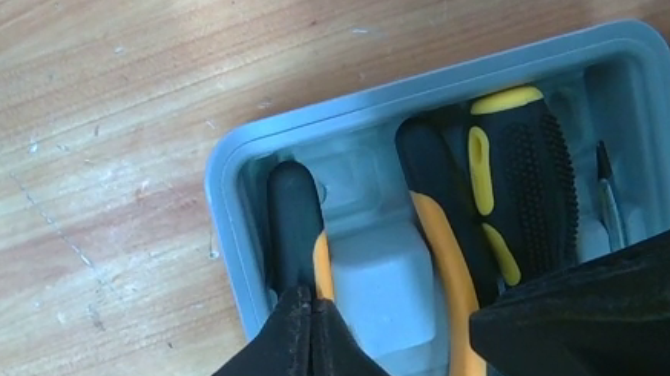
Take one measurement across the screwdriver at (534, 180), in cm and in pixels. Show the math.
True size: about 2.5 cm
Opposite edges: (475, 197), (572, 170)
Size in pixels = sqrt((572 - 475)^2 + (197 - 170)^2) = 101 px
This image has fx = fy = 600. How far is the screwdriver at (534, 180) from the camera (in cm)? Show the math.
Depth = focal length * true size / size in pixels = 600 * 2.5 / 101 = 14.9 cm
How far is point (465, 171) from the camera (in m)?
0.15
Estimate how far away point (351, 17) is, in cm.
16.1
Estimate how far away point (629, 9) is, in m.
0.17
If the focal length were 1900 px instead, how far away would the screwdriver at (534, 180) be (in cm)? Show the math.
Depth = focal length * true size / size in pixels = 1900 * 2.5 / 101 = 47.0 cm
